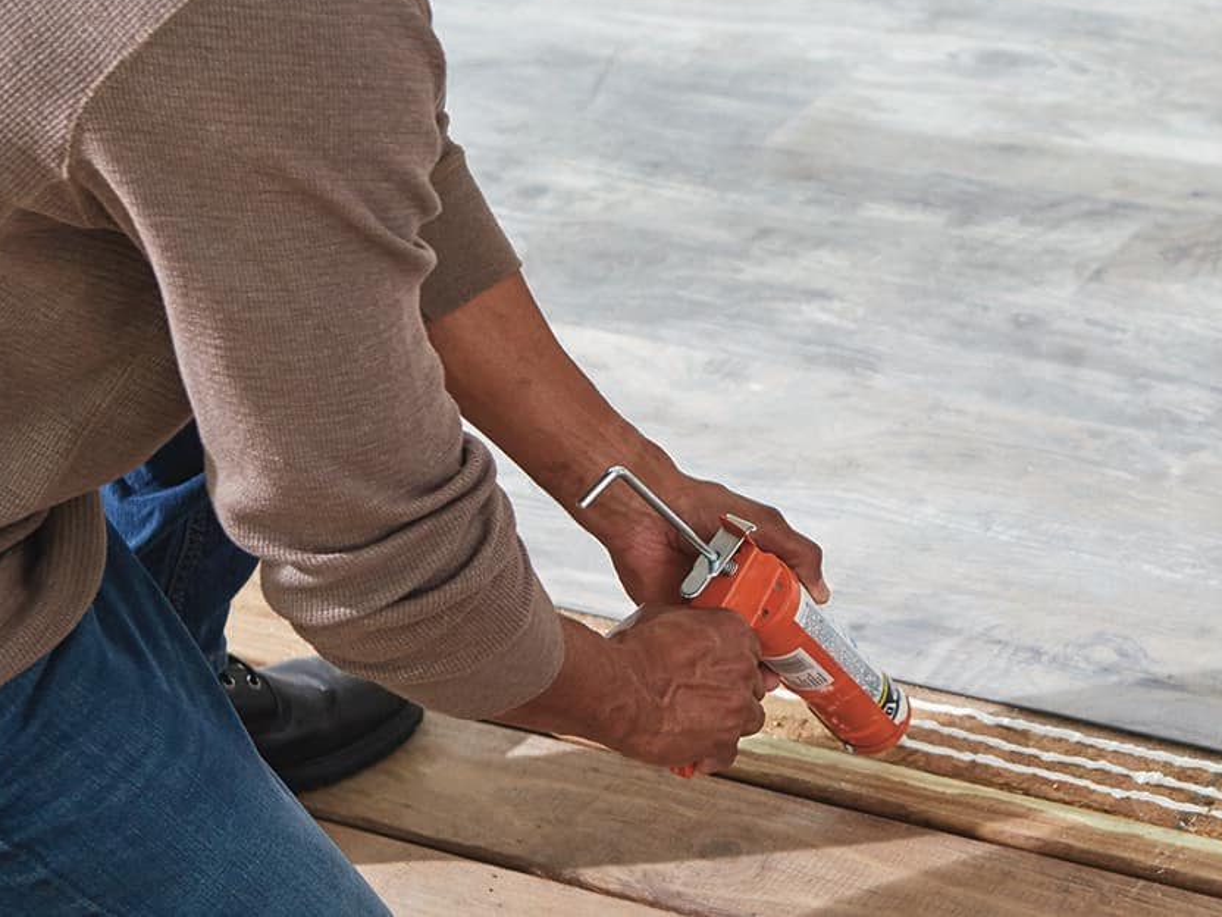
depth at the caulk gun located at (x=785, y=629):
218 centimeters.
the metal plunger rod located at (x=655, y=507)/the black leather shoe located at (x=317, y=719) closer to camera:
The metal plunger rod.
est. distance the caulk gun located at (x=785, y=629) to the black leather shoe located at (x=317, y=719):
46 centimeters.
